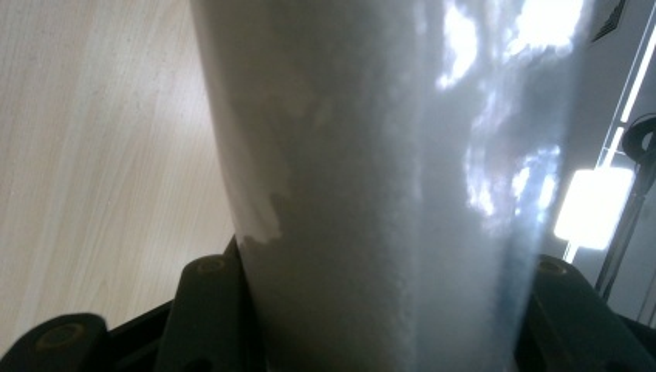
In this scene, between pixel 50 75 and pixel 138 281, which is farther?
pixel 138 281

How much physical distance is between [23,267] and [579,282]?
9.67 inches

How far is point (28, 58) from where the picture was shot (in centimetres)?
15.3

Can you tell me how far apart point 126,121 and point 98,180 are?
4.3cm

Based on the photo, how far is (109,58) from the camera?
0.20 m

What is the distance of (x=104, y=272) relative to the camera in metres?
0.25

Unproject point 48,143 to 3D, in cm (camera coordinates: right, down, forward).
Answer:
(-14.6, -2.2, 17.5)

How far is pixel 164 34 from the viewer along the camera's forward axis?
239mm

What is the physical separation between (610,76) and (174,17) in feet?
8.09

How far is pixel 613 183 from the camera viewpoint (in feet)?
5.85

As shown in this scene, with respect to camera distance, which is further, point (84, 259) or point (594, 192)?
point (594, 192)

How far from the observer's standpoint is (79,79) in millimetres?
182

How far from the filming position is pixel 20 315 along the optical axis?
0.19 meters

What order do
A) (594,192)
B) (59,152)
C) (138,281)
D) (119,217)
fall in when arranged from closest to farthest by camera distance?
(59,152)
(119,217)
(138,281)
(594,192)

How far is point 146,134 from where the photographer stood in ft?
0.82

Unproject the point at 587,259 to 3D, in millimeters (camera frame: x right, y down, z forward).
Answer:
(1420, 403, 1825)

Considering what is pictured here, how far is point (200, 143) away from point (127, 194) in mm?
103
